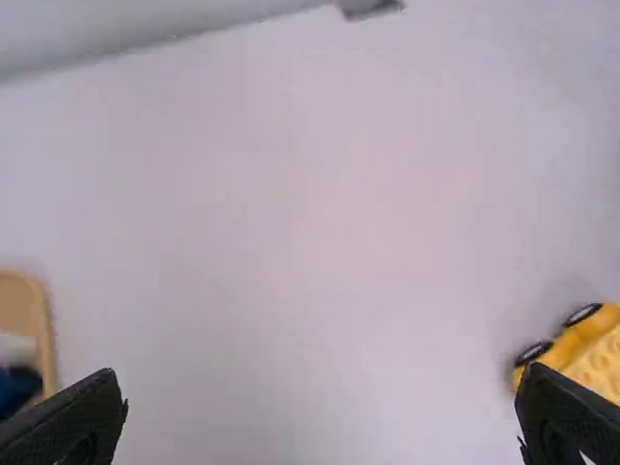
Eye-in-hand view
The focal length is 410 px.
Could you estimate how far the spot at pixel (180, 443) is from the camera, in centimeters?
I'd estimate 24.6 cm.
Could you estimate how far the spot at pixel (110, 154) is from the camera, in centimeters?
I'd estimate 32.8 cm.
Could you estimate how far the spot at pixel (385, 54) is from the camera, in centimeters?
I'd estimate 38.5 cm.
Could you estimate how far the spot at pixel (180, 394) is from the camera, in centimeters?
I'd estimate 25.7 cm.
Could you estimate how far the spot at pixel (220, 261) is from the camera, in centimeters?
I'd estimate 29.5 cm.
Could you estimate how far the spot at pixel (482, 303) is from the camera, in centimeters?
I'd estimate 28.9 cm.
